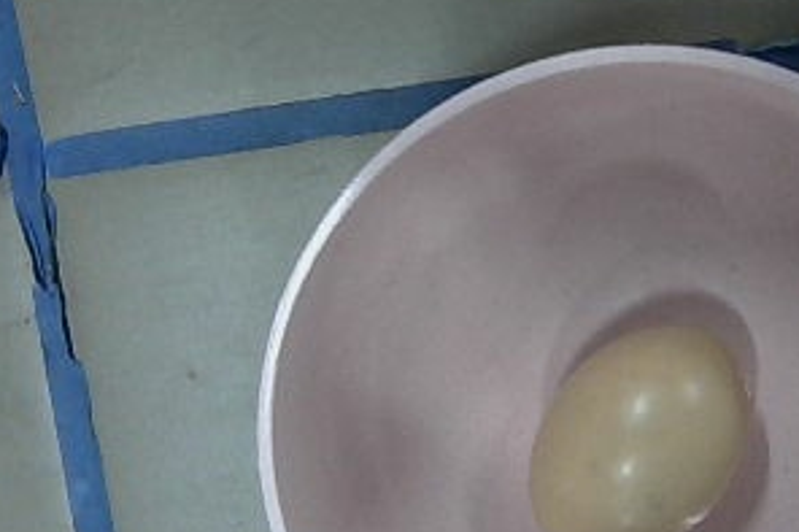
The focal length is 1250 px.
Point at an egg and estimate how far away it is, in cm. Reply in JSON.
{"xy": [643, 433], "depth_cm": 27.0}
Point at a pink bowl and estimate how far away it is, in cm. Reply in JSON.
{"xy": [595, 195], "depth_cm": 29.2}
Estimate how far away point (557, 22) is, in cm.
29.8
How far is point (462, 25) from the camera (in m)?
0.298
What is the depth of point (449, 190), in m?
0.268
